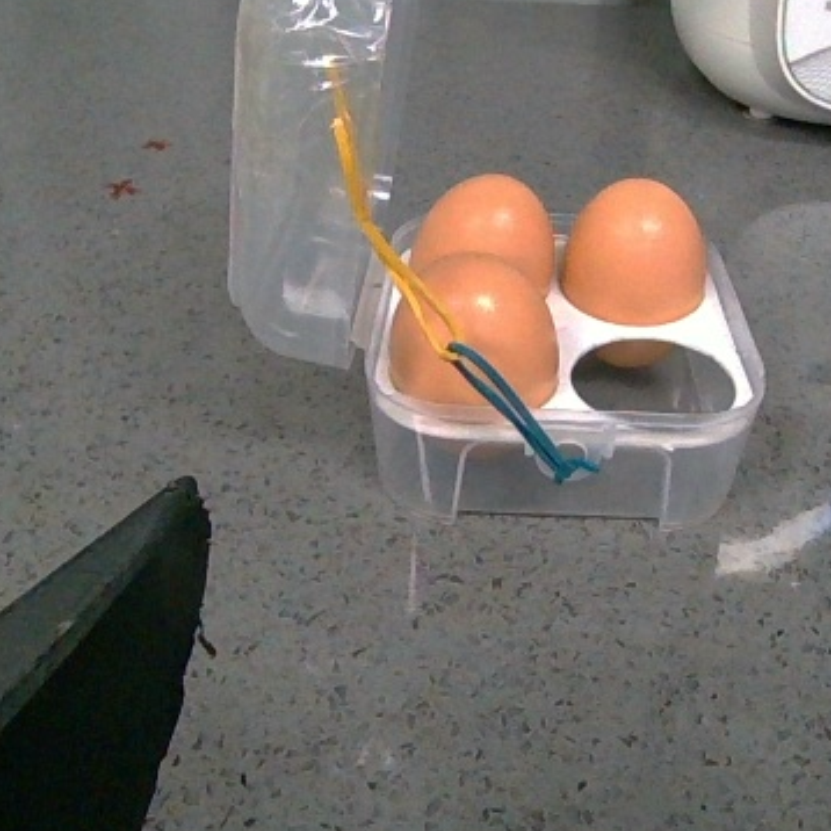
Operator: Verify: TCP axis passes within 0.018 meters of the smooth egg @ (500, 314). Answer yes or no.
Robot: No
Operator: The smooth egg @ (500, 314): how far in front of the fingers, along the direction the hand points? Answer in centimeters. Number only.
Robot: 10.9
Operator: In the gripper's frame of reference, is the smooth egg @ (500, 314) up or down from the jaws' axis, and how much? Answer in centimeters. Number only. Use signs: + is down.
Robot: 3.7
